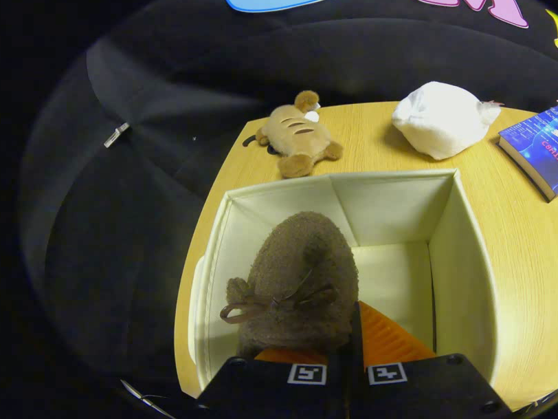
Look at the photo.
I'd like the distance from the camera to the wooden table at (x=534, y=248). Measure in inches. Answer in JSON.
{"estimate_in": 6.1}
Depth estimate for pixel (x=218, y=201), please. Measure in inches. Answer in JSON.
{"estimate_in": 19.0}
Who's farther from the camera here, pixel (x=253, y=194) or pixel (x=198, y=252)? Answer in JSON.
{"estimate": "pixel (x=198, y=252)"}
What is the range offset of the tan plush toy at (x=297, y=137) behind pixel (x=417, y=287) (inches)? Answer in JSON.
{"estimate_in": 6.5}
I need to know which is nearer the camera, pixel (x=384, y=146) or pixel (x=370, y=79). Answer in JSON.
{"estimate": "pixel (x=384, y=146)"}
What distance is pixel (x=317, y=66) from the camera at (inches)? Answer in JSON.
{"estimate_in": 17.7}
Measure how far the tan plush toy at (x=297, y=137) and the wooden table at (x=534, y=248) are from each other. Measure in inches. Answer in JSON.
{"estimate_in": 17.4}
